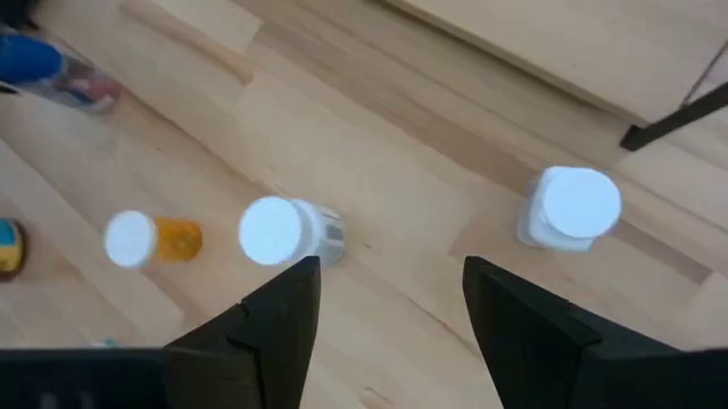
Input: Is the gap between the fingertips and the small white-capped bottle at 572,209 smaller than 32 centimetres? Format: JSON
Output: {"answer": true}
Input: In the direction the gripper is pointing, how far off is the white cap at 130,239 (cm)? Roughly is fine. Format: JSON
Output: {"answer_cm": 17}
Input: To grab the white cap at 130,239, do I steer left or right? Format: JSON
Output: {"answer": "left"}
